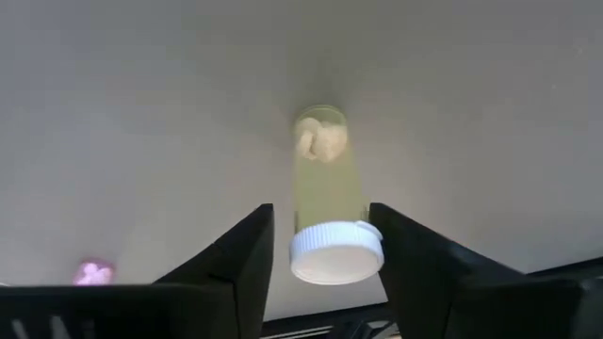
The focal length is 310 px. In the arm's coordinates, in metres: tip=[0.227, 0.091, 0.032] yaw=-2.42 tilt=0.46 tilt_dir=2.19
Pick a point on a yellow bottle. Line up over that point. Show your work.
Yellow bottle: pixel (332, 213)
Where the gripper would land: (330, 222)
Error right in the picture ≈ -0.001 m
Error up in the picture ≈ 0.021 m
Picture right, in the arm's axes = (cos(yaw), sin(yaw)) = (cos(-2.42), sin(-2.42)) = (-0.751, -0.661)
Picture up, in the arm's axes = (-sin(yaw), cos(yaw)) = (0.661, -0.751)
Move = error right × picture right + error up × picture up = -0.001 × (-0.751, -0.661) + 0.021 × (0.661, -0.751) = (0.015, -0.015) m
Goal = tip + move = (0.227, 0.091) + (0.015, -0.015) = (0.242, 0.076) m
Length of the move = √(0.015² + (-0.015)²) = 0.021 m
Lined up before moving (within 0.02 m)? 0.021 ≥ 0.02, so no
